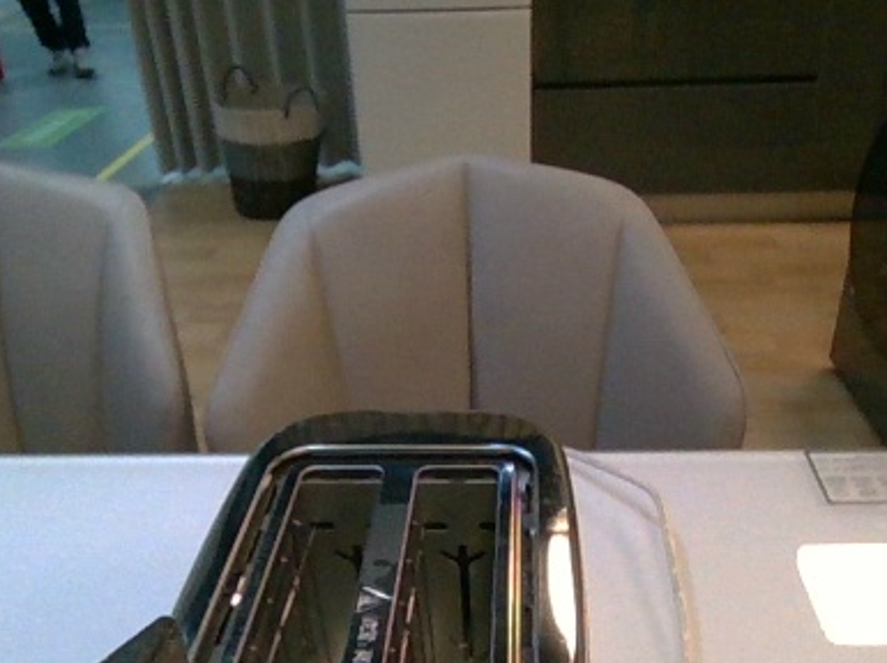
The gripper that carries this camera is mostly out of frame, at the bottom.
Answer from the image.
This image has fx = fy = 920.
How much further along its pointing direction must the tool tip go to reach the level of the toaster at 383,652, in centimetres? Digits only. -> 18
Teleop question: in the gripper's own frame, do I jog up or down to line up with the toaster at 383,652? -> down
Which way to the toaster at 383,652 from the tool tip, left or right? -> left
